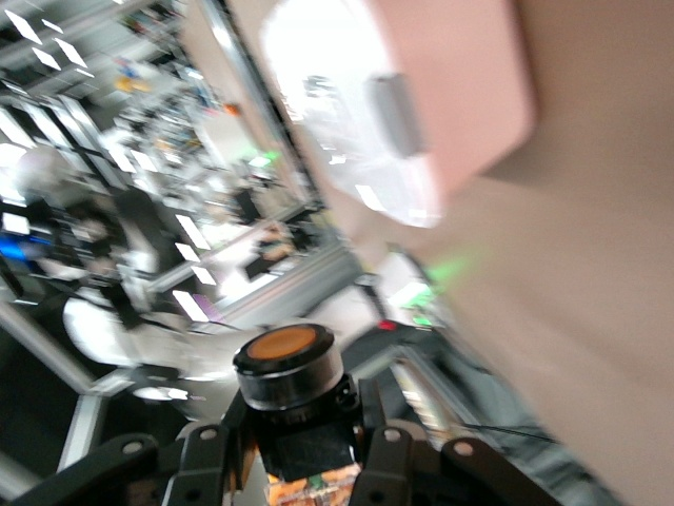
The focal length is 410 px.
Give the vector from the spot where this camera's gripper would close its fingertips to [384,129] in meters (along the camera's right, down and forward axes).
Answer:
(0.049, -0.166, 0.179)

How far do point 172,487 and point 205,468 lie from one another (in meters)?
0.012

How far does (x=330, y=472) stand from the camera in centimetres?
13.4

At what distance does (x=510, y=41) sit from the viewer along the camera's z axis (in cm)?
35.2

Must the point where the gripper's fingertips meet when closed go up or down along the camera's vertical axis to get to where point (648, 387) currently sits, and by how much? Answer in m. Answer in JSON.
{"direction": "down", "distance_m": 0.089}

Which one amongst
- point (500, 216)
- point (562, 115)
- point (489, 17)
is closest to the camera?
point (489, 17)

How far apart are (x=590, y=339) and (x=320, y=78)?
449 millimetres

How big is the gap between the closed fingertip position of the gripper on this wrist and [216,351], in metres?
0.823

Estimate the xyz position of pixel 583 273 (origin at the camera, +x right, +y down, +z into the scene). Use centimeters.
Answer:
(27.2, 2.1, 45.1)

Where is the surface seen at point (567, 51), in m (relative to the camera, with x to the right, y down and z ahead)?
(0.184, -0.165, 0.326)

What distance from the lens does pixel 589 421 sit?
618 millimetres

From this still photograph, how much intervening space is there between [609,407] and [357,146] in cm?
48.9

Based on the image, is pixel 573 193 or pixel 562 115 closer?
pixel 562 115

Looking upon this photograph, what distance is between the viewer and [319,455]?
132 millimetres

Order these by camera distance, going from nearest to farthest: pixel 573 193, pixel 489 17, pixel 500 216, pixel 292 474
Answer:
pixel 292 474 < pixel 489 17 < pixel 573 193 < pixel 500 216

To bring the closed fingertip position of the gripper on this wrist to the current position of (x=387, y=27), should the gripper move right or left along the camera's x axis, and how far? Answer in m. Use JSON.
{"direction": "right", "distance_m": 0.045}

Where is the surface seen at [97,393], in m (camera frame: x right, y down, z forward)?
(-0.917, 0.526, 1.529)

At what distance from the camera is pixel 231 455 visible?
118mm

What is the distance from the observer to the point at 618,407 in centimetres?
52.8

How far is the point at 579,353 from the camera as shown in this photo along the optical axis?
0.546m

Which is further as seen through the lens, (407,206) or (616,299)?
(616,299)

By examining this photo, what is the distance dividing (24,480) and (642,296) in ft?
4.556

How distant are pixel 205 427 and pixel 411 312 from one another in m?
0.941

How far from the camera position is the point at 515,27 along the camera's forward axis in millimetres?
353

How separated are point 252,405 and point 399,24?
11.12 inches

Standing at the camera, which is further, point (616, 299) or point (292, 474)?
point (616, 299)

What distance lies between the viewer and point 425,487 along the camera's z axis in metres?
0.105
